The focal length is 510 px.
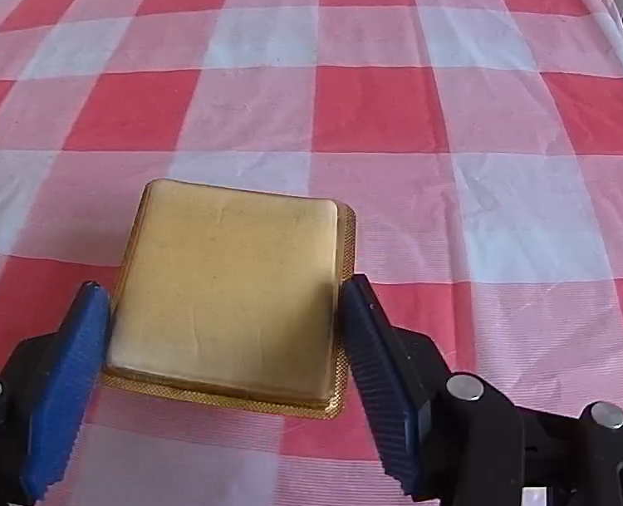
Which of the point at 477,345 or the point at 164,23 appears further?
the point at 164,23

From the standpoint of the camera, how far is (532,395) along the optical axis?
0.14m

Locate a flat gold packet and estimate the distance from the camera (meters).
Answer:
[232,298], 0.123 meters

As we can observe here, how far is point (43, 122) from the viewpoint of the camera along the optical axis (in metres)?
0.21

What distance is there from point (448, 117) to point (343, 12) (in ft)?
0.32

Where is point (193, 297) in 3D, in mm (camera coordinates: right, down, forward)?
(-28, 11, 122)

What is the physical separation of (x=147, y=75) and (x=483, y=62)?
16.5 centimetres

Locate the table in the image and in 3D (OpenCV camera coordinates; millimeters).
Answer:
(522, 199), at (78, -17, 177)

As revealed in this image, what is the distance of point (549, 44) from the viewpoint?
0.23 meters

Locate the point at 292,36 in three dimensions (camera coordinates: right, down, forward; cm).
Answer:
(-0.7, -10.8, 24.1)

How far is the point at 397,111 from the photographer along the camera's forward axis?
0.676 ft

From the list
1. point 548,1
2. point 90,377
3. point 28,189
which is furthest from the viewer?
point 548,1

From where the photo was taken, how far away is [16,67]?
0.801ft

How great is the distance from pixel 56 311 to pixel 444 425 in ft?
0.44

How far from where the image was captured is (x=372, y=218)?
6.96 inches

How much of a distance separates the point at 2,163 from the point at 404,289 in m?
0.18

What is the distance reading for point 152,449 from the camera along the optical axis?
134mm

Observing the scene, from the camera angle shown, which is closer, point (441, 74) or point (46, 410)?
point (46, 410)

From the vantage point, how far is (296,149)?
0.643 ft
